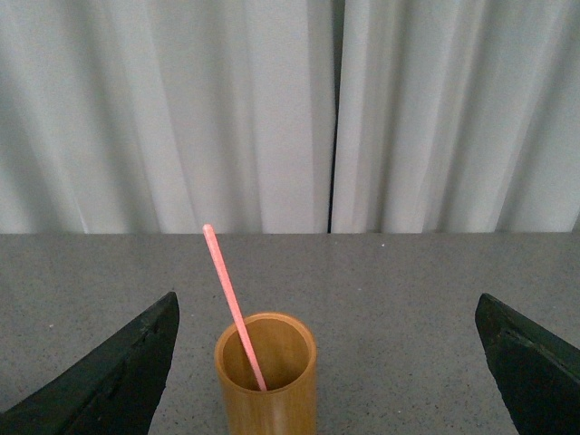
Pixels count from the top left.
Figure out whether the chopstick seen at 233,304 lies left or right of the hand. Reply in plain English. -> The chopstick seen at 233,304 lies to the gripper's left.
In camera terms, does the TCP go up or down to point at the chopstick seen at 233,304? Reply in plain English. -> To line up on the chopstick seen at 233,304, the camera view shows the gripper should go down.
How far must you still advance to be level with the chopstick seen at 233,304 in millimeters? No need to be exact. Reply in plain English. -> The along-axis distance from the fingertips to the chopstick seen at 233,304 works out to 151 millimeters.
